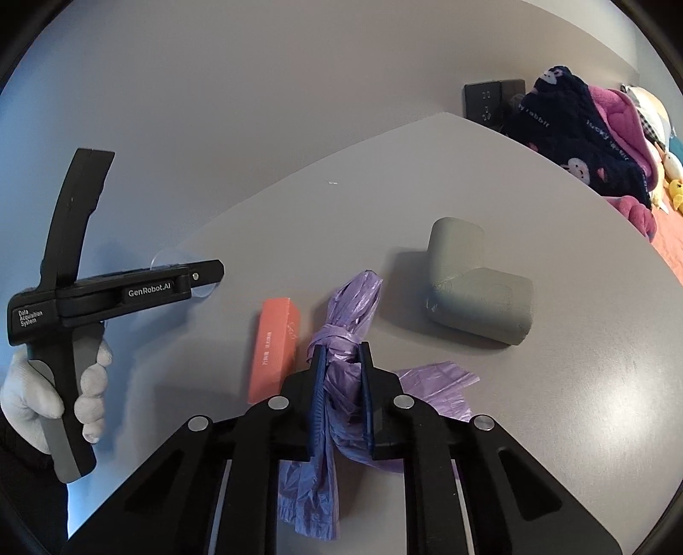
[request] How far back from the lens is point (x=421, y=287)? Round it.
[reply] 16 cm
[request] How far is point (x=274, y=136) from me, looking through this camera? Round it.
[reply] 24 cm
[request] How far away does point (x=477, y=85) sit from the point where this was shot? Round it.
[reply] 27 cm
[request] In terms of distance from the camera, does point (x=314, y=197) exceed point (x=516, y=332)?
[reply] yep
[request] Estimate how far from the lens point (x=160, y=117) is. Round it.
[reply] 16 cm
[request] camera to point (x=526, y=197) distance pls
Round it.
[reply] 17 cm
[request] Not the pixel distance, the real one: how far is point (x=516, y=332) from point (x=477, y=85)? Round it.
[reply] 38 cm
